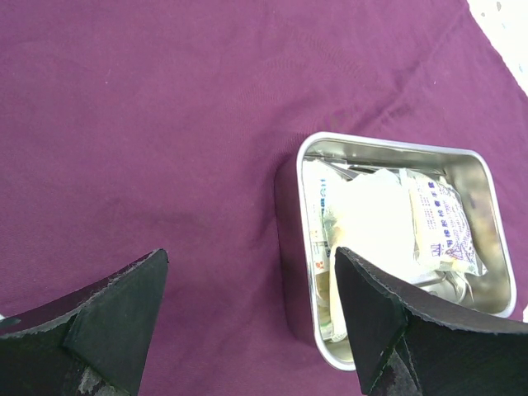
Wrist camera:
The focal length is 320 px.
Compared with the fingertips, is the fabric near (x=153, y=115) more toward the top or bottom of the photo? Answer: top
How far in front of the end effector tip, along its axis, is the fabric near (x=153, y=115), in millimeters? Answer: 106 mm
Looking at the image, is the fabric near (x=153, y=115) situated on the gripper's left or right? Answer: left
